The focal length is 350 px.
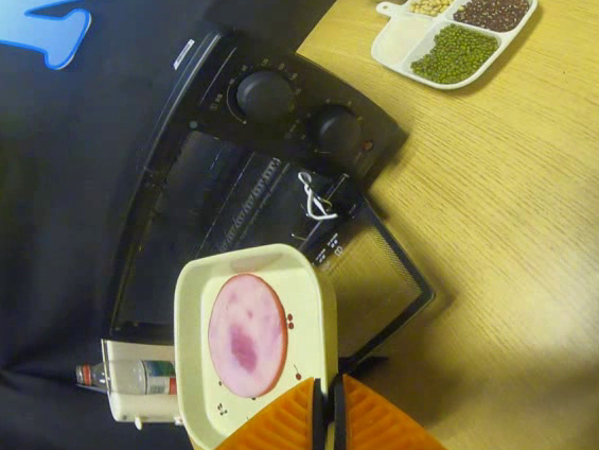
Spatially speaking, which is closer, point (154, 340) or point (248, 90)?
point (248, 90)

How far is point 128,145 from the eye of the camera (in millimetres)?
455

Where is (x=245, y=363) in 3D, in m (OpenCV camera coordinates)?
(-0.033, 0.091, 0.180)

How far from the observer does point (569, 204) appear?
161 mm

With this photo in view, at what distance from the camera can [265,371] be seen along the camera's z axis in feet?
0.55

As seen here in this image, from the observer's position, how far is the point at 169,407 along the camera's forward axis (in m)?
0.44

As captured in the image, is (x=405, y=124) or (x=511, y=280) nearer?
(x=511, y=280)

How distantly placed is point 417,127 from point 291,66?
0.14 meters

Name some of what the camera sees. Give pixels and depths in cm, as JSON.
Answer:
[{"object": "white tray", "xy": [190, 329], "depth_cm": 21.9}, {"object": "black electric oven", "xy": [269, 106], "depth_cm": 20.1}, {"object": "wooden table", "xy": [598, 223], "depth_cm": 14.3}]

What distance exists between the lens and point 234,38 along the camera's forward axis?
17.1 centimetres

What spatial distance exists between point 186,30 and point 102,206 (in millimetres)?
345

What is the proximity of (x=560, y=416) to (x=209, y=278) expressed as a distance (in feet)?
0.83

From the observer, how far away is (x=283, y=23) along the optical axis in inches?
16.33

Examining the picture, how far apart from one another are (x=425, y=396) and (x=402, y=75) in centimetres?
32.5

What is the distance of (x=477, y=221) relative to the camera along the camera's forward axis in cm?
21.4

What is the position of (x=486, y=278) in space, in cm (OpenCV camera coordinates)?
(12.4, 4.0, 19.9)

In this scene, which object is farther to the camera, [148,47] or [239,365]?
[148,47]

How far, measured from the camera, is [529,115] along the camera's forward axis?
7.50 inches
